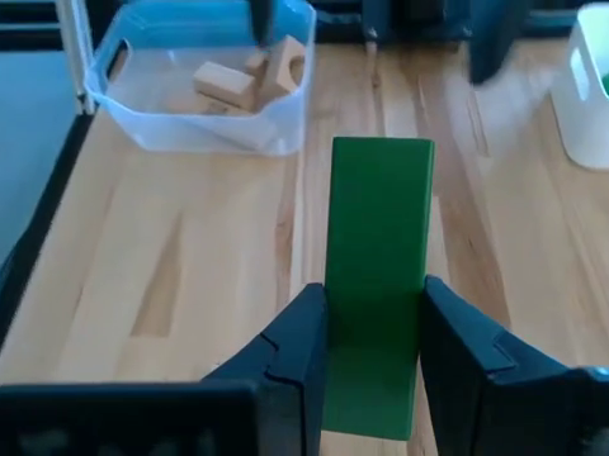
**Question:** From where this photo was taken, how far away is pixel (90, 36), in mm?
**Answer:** 458 mm

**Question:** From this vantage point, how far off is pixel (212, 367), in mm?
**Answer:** 319 mm

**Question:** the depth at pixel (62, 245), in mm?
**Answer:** 386 mm

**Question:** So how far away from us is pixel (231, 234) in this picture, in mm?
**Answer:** 376 mm

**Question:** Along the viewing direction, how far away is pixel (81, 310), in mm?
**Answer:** 352 mm

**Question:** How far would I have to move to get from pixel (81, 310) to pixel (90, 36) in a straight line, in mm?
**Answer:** 301 mm

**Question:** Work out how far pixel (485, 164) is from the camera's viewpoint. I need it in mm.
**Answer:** 390 mm

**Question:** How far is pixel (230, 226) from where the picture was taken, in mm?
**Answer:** 380 mm

